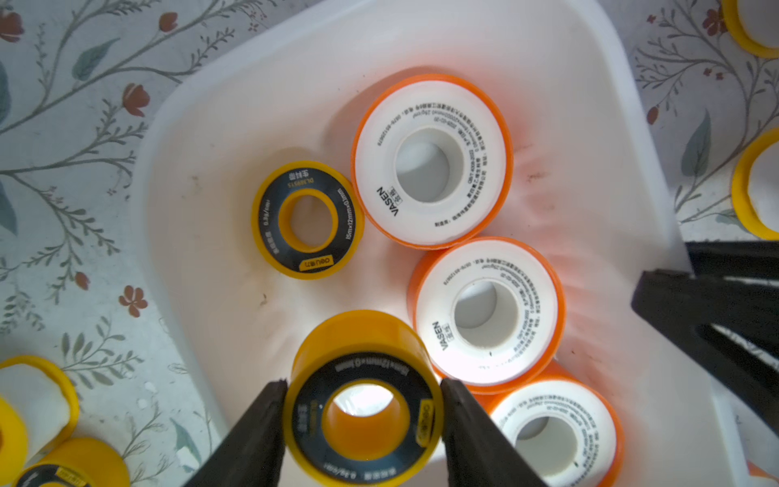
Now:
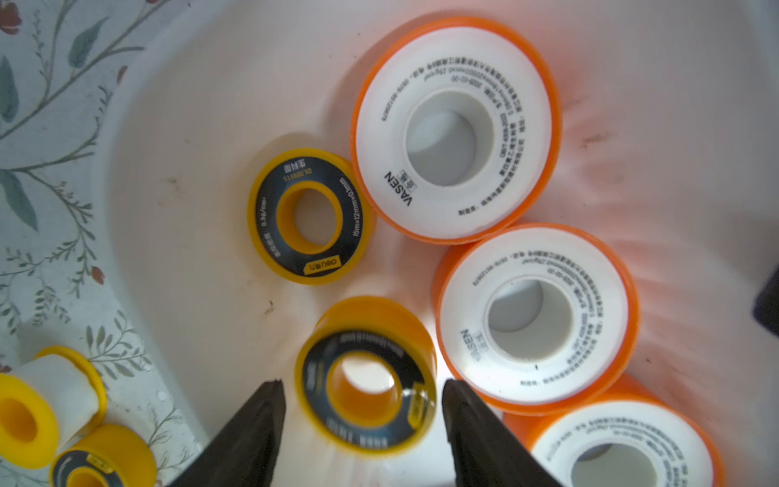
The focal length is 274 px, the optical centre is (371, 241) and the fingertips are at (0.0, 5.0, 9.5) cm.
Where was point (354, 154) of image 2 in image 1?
[353, 170]
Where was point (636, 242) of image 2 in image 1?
[564, 256]
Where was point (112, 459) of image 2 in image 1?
[86, 471]
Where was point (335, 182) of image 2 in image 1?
[333, 191]
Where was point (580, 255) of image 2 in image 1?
[524, 264]
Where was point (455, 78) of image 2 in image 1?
[436, 119]
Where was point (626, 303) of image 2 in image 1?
[556, 303]
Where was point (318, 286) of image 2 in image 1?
[311, 281]
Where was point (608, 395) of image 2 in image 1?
[542, 376]
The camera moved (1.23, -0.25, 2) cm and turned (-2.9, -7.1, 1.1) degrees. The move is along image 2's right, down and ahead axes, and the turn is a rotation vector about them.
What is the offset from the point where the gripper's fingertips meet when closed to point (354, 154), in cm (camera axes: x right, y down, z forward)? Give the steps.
Same point in image 1: (353, 170)
Lens distortion: small
With the camera's turn undone = (353, 170) rotated by (2.9, 7.1, -1.1) degrees = (385, 155)
Disparity in x = 385 − 354 = 31 px
Pixels from centre = 385 − 371 = 14 px
Depth = (focal length × move right − pixels from centre × move ahead) ÷ disparity = (274 × 1.23 − 14 × 2) ÷ 31 = (337.02 − 28) ÷ 31 = 309.02 ÷ 31 = 10.0 cm
Right of the camera ≈ -0.6 cm
Down from the camera ≈ -3.0 cm
Offset = (right, down, depth) − fingertips = (-0.6, -3.0, 10.0) − (0.0, 5.0, 9.5) = (-0.6, -8.0, 0.5) cm
Would the fingertips close on that exact spot? no
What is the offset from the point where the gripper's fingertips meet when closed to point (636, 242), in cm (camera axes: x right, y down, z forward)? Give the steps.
Same point in image 1: (564, 256)
Lens distortion: small
With the camera's turn undone = (564, 256) rotated by (2.9, 7.1, -1.1) degrees = (620, 239)
Disparity in x = 620 − 636 = -16 px
Pixels from centre = 620 − 371 = 249 px
Depth = (focal length × move right − pixels from centre × move ahead) ÷ disparity = (274 × 1.23 − 249 × 2) ÷ (-16) = (337.02 − 498) ÷ (-16) = -160.98 ÷ (-16) = 10.1 cm
Right of the camera = (x − centre x) × depth ÷ focal length = (636 − 371) × 10.1 ÷ 274 = 9.8 cm
Down from the camera = (y − centre y) × depth ÷ focal length = (242 − 241) × 10.1 ÷ 274 = 0.0 cm
Offset = (right, down, depth) − fingertips = (9.8, 0.0, 10.1) − (0.0, 5.0, 9.5) = (9.8, -5.0, 0.6) cm
Would the fingertips close on that exact spot? no
